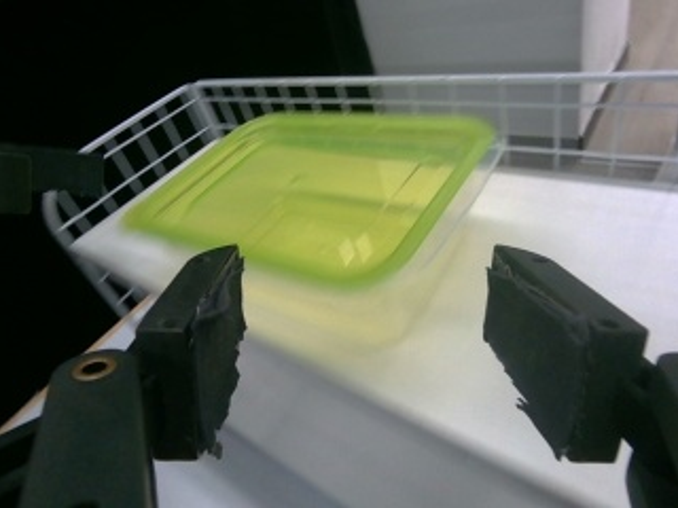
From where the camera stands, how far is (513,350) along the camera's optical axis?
95mm

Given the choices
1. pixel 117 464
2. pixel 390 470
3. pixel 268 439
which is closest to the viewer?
pixel 117 464

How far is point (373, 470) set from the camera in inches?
13.28

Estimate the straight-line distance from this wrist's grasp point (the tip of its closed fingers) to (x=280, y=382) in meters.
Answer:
0.334

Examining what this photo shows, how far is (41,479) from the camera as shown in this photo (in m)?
0.048

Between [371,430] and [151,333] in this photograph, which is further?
[371,430]

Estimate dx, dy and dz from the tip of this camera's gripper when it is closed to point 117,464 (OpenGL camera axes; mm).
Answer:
(-30, -17, 63)

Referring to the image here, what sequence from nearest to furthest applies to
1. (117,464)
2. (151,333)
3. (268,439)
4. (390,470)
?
(117,464), (151,333), (390,470), (268,439)

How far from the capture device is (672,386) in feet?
0.209

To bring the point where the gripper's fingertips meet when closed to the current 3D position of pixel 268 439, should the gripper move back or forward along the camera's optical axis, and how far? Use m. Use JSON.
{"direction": "forward", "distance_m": 0.270}

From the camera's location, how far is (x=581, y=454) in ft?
0.255

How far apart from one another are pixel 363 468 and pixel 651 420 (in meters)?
0.306

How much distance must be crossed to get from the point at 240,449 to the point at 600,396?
37.2 cm

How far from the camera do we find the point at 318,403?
1.290 feet

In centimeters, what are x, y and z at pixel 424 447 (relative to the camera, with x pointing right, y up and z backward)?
(6.3, -14.2, -33.9)

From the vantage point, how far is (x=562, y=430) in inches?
3.13

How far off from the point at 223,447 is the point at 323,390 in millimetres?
99

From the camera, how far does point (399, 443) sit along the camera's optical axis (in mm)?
347

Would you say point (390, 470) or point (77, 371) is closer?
point (77, 371)

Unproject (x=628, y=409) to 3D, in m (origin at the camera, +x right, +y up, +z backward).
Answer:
(0.044, -0.024, -0.072)

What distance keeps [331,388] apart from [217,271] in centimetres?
33.1

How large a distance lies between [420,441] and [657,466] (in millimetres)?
297

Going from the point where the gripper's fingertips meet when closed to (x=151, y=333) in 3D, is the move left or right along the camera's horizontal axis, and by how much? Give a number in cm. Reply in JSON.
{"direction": "left", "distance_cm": 3.5}

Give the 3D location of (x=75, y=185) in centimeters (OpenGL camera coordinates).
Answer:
(-15.3, 4.0, -26.2)

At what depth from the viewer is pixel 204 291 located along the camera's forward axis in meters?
0.083

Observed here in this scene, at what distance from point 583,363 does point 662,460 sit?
0.016 meters

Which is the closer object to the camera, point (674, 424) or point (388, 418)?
point (674, 424)
